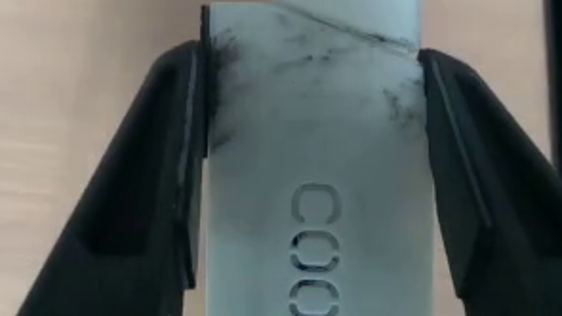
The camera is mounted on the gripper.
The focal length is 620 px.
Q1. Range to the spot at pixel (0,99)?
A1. about 28.7 cm

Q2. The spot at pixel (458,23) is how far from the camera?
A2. about 30.2 cm

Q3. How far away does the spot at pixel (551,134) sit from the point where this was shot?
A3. about 28.9 cm

